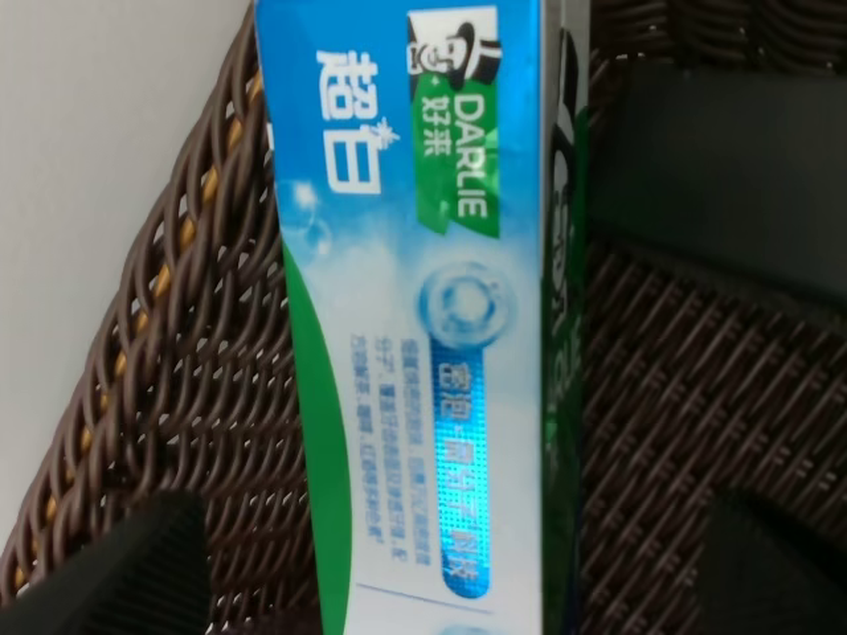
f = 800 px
The sideways and vertical offset from the gripper's axis to the blue-green toothpaste box at [424, 303] is 0.2 inches to the left and 1.2 inches up.
The distance separating the dark olive-brown basket at [172, 372] from the fingertips is 3.4 inches.
Along the tool axis, the blue-green toothpaste box at [424, 303] sits beyond the tool tip by 0.4 inches.
